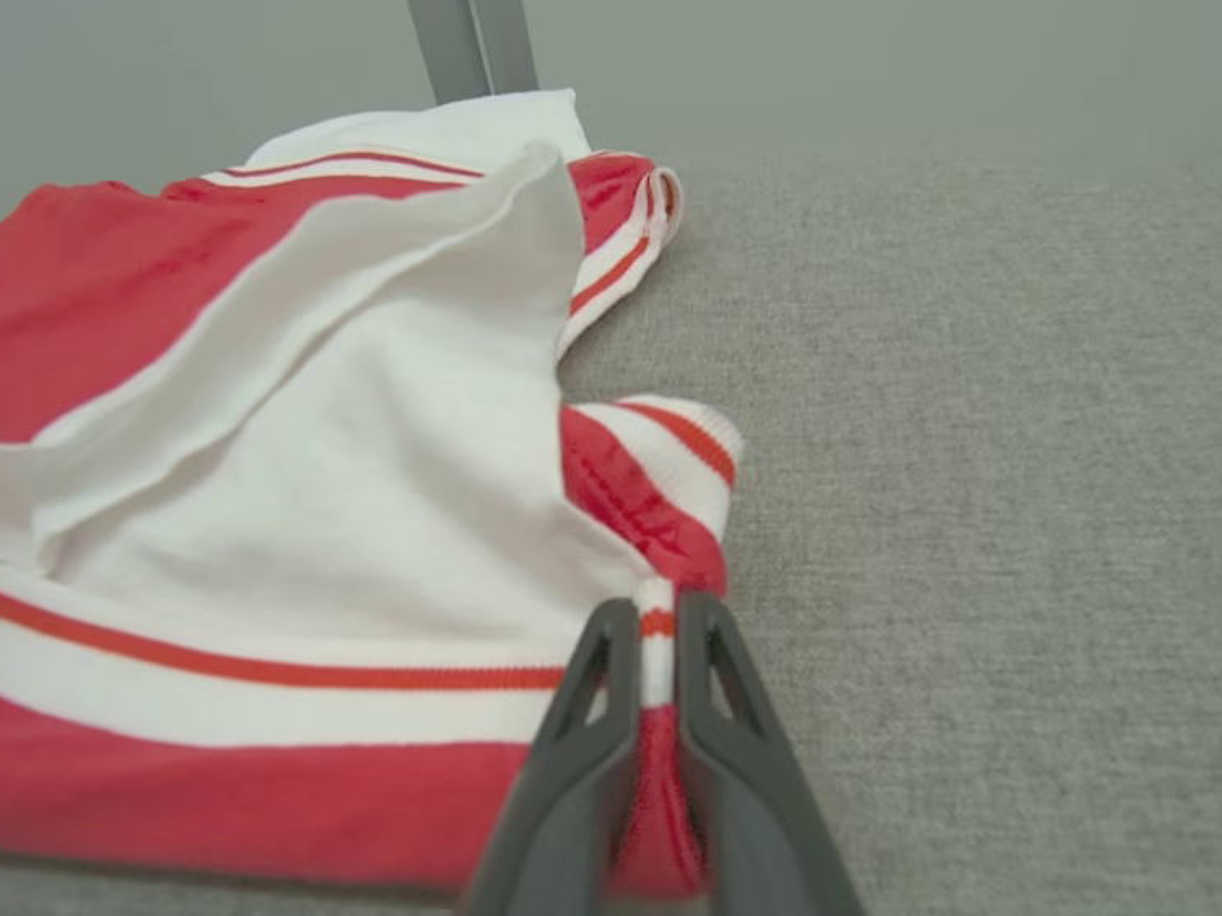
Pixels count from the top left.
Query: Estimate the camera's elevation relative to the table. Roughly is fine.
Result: around 104mm
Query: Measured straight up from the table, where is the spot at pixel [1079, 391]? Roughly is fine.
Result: around 0mm
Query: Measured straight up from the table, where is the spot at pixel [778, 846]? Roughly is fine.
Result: around 37mm
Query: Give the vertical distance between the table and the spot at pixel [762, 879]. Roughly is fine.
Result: around 37mm
